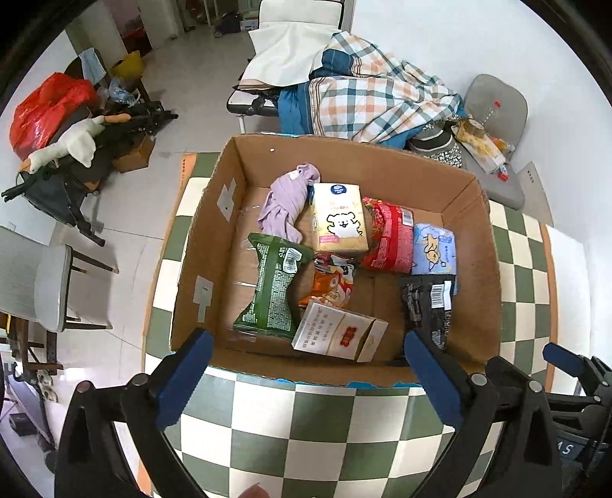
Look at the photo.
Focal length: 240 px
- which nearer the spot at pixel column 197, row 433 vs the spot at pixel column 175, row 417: the spot at pixel column 175, row 417
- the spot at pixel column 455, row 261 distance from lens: 28.9 cm
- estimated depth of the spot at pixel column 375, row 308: 29.6 cm
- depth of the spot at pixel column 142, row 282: 100.7 cm
